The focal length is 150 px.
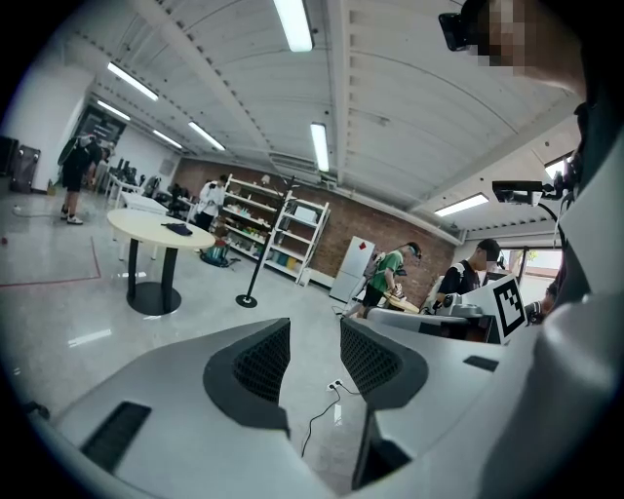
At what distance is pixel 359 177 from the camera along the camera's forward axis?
3301mm

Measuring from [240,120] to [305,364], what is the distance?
3840mm

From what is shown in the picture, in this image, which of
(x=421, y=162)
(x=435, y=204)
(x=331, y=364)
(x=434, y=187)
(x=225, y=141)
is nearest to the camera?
(x=331, y=364)

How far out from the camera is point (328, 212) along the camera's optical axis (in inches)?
146.86

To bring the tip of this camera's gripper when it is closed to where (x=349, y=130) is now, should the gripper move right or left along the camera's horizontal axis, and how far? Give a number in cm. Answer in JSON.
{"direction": "right", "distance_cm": 52.3}

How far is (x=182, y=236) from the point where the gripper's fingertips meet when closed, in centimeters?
134.2

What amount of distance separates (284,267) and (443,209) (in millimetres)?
3620

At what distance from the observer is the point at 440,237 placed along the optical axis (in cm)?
345.7

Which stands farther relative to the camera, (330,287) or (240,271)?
(330,287)

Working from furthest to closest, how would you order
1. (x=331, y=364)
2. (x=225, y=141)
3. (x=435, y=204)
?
(x=225, y=141) → (x=435, y=204) → (x=331, y=364)

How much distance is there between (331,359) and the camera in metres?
1.356

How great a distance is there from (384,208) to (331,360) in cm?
338.4

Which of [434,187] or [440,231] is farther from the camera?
[440,231]

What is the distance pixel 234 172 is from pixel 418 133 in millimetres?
5163

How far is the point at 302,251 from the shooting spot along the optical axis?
396.8 cm

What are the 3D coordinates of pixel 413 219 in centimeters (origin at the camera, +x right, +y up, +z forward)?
(247.6, 67.3, 326.8)

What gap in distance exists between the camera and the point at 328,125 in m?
1.939

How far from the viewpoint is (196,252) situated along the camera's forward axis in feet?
8.228

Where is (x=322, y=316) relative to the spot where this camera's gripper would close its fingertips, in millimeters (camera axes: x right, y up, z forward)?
(113, -1084, 2163)

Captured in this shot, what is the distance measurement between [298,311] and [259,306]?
2.025 feet

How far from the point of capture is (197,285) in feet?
5.254

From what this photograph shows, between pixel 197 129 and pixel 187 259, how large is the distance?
2.914 meters

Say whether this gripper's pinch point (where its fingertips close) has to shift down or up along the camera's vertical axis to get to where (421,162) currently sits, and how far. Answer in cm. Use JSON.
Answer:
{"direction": "up", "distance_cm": 138.5}

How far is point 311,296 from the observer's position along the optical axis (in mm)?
2930

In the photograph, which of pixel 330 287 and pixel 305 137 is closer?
pixel 305 137

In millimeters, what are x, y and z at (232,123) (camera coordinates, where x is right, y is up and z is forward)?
(-1849, 2781, 2490)

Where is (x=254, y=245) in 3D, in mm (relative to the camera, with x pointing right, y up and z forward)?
(-1560, 40, 3697)
